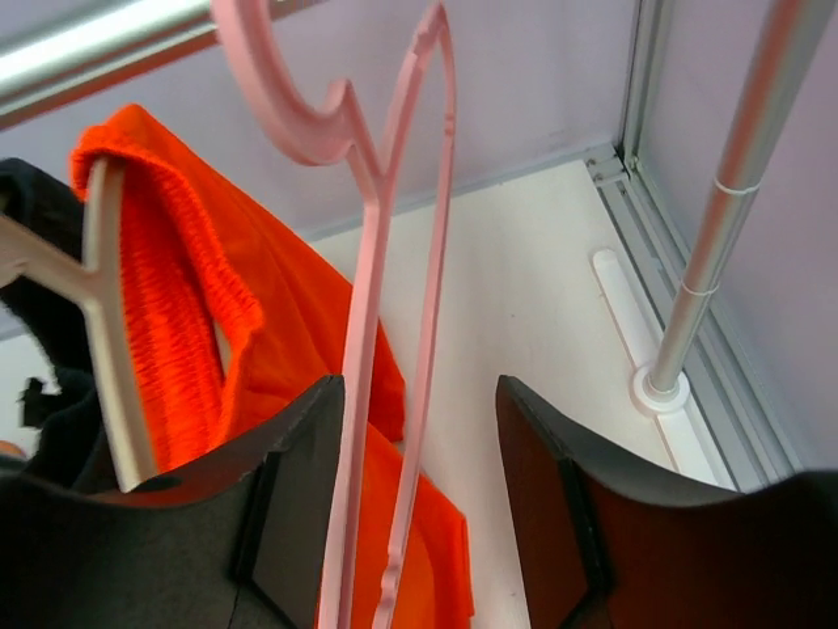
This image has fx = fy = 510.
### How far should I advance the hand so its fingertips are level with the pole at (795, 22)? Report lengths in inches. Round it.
4

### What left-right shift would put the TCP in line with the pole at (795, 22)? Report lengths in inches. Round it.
5 to the right

